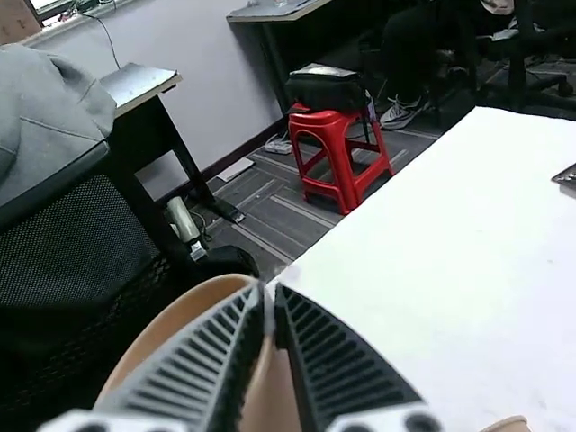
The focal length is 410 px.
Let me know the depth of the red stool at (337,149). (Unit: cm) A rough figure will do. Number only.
172
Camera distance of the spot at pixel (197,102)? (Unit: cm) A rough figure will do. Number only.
234
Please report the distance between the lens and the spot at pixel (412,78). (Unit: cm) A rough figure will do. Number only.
216
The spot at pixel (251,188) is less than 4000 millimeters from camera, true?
yes
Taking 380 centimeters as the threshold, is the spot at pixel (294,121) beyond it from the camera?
no
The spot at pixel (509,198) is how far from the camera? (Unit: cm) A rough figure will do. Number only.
48
